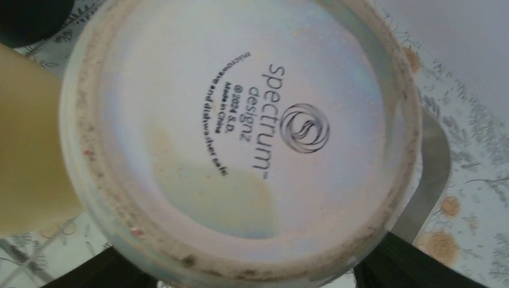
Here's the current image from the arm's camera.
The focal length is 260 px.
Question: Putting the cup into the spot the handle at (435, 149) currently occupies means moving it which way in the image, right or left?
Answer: Right.

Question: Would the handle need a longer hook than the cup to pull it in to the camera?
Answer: Yes.

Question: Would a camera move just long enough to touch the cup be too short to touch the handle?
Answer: Yes.

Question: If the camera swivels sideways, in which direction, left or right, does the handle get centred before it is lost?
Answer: Right.

